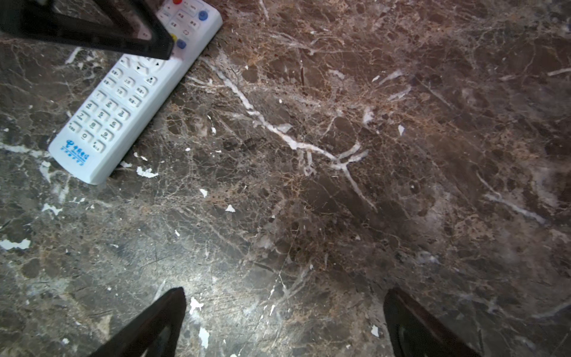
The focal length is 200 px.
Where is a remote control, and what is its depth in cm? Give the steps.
Pixel: (90, 146)
Edges: (113, 67), (160, 105)
Size in the image = √((160 - 113)² + (105 - 67)²) = 60 px
Real size ≈ 5.2 cm
Distance = focal length × real size / size in the image = 200 × 5.2 / 60 = 17.3 cm
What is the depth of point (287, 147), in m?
0.181
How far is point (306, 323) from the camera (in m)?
0.162
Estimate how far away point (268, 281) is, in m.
0.168
